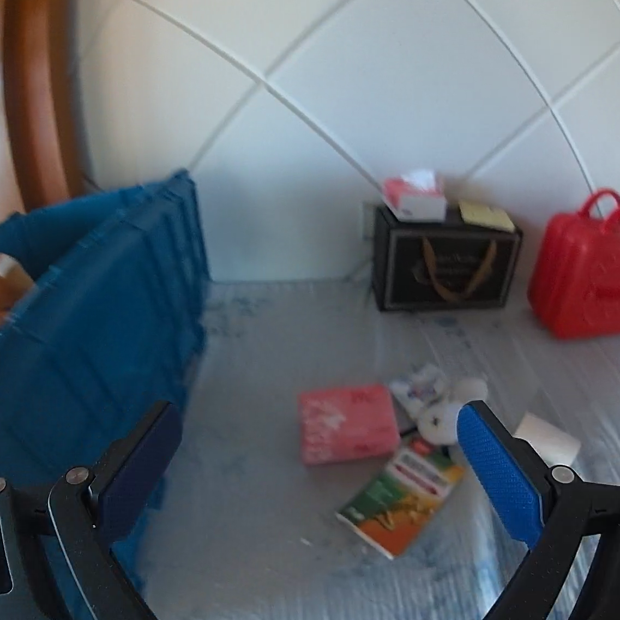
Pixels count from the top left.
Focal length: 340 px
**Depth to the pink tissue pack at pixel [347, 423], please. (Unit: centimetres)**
38.1 cm or so.

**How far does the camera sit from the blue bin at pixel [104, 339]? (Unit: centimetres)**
The depth is 22.4 cm.

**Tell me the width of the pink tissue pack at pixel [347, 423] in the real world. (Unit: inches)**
Somewhere near 4.4 in.

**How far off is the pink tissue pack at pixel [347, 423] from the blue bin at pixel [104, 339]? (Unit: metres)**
Estimated: 0.279 m.

